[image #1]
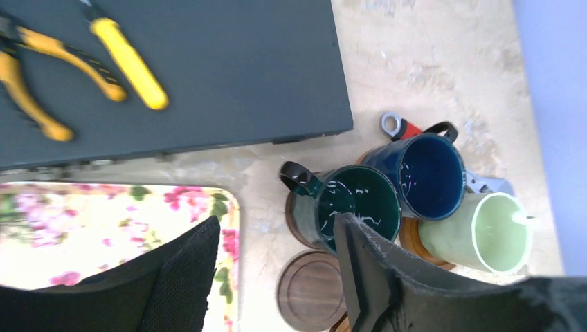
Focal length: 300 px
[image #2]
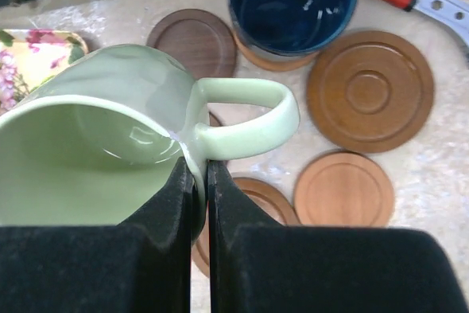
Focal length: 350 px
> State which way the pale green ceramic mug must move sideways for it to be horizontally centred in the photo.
Right
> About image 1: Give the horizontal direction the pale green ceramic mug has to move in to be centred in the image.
Left
